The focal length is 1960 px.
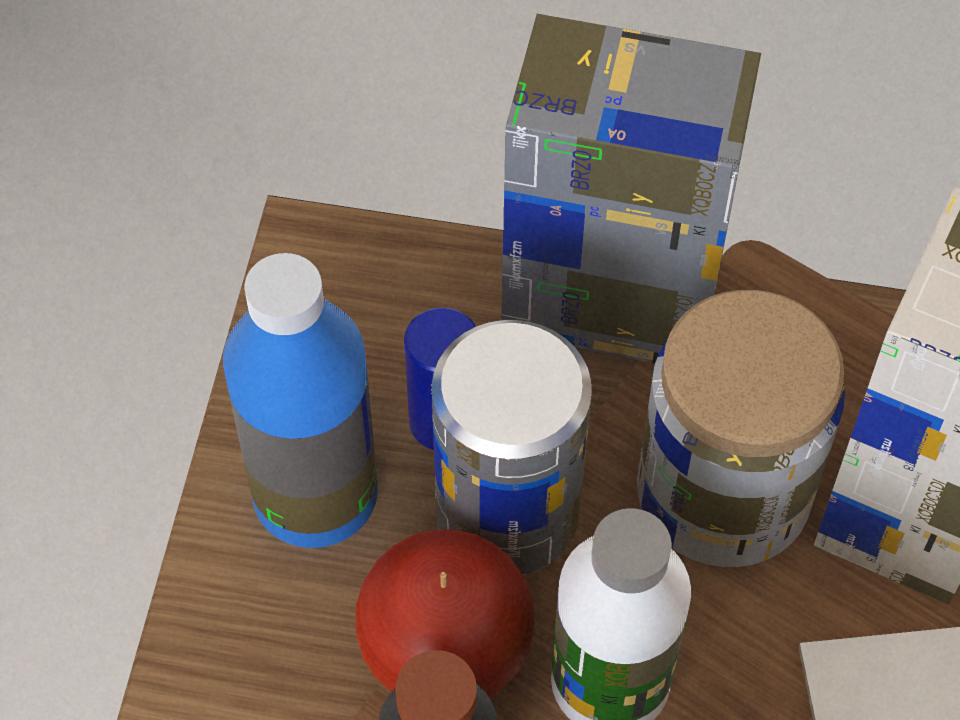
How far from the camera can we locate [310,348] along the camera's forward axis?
2.563ft

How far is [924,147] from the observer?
2121mm

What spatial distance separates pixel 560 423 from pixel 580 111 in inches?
5.22

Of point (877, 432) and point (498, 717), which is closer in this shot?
point (877, 432)

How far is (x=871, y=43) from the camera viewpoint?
7.202 feet

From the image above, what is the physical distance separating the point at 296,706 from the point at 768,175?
134.4 cm

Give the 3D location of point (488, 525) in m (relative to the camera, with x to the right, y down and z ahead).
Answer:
(0.004, 0.071, 0.848)

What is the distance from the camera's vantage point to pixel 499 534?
85.3cm

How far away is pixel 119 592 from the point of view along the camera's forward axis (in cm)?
185.2

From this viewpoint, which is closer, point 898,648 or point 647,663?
point 647,663

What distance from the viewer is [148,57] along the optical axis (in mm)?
2183

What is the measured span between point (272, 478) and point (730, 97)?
25.5 centimetres

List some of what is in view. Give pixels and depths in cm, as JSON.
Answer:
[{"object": "box", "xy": [619, 181], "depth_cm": 83.3}, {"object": "jar", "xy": [740, 426], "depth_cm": 79.8}]

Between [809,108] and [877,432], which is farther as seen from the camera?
[809,108]

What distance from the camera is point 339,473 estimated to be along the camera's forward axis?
85.0 cm

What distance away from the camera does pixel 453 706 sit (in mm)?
722

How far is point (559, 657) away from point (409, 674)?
0.111 meters

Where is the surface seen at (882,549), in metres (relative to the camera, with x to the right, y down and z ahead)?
(0.179, 0.084, 0.874)
